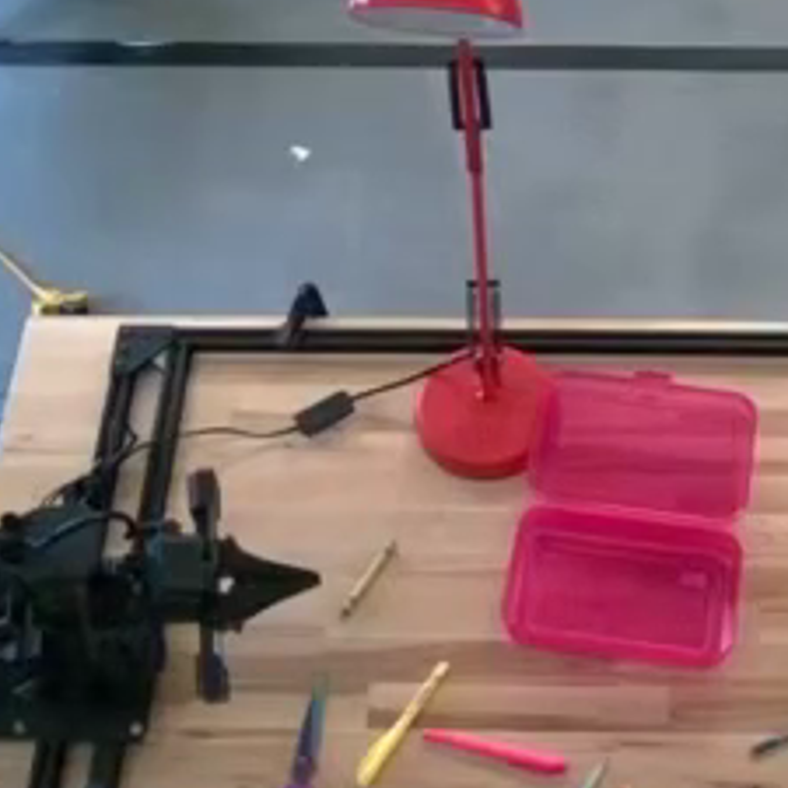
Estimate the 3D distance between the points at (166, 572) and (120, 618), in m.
0.082
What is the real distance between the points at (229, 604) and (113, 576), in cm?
8.8
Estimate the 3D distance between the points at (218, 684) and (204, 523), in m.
0.131
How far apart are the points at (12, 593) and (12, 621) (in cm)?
2.2
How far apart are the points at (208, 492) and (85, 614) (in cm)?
12.9
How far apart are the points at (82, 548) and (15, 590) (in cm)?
7.8
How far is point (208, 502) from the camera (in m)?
0.877
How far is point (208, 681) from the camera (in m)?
0.842
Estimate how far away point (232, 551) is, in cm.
87.5
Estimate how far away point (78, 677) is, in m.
0.917
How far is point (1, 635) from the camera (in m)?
0.824
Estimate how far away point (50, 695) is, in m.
0.945
